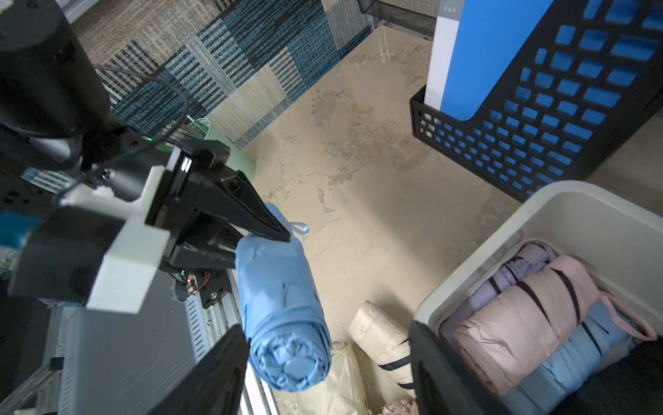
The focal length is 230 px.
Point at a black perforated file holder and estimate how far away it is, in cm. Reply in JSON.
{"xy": [574, 95], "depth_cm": 21.5}
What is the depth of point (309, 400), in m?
0.359
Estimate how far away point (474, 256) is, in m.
0.227
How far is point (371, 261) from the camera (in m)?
0.413
